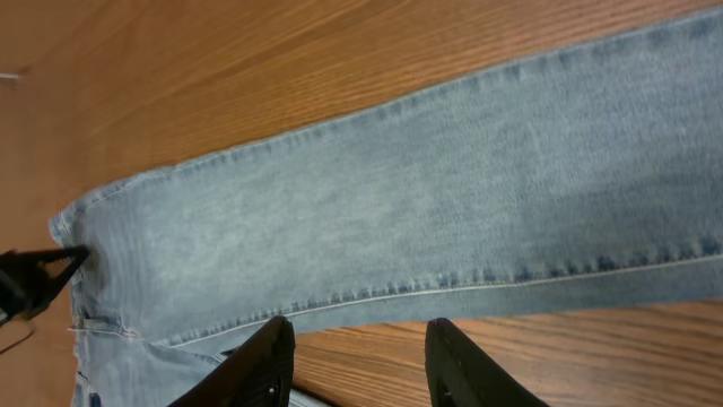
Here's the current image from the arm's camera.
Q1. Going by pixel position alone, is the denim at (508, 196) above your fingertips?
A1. yes

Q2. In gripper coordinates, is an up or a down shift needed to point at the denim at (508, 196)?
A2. down

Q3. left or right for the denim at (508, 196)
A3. right

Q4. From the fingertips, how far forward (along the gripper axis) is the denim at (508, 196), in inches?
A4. 5.8 in

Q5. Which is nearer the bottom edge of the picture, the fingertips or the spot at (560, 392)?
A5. the spot at (560, 392)

